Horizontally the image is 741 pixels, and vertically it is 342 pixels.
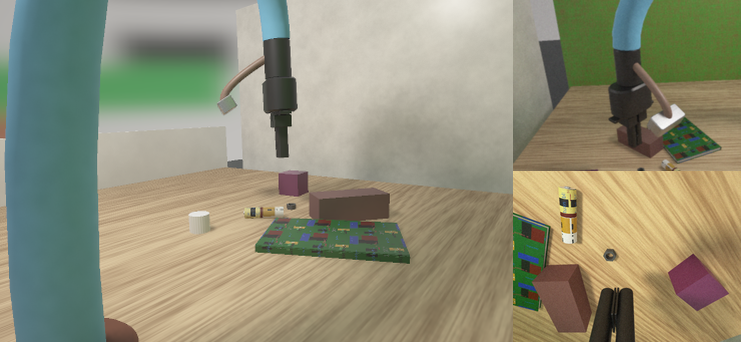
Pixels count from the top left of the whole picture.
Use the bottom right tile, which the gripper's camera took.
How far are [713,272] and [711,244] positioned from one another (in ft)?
0.176

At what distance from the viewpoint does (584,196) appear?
0.165m

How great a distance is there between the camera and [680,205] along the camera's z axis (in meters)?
0.167

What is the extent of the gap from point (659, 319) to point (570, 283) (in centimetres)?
19.3

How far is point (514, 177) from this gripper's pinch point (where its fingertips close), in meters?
0.177

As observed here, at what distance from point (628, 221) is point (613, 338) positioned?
0.902ft

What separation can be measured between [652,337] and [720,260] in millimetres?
223

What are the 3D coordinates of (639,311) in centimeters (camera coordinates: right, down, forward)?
(2.5, 10.6, 26.8)

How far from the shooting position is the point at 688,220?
176mm

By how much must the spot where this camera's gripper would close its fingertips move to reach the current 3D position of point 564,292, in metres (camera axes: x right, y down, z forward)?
(-0.078, 0.015, 0.073)

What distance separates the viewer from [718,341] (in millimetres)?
313

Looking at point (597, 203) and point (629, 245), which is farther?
point (629, 245)

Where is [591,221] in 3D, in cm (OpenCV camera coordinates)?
(-4.7, -4.6, 18.0)

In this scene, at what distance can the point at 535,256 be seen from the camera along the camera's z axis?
0.200 meters

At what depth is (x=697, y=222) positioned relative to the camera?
178mm

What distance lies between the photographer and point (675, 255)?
0.665 feet

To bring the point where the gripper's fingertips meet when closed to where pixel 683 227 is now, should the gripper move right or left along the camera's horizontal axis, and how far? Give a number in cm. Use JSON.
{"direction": "right", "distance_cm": 8.2}

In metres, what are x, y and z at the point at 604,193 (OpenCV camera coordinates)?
(-0.026, -0.075, 0.163)

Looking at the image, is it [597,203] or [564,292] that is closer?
[597,203]

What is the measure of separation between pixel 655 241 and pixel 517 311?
0.999 feet

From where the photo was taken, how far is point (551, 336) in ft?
1.057

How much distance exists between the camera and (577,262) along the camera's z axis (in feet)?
0.703

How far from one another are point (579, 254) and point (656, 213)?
0.124 m
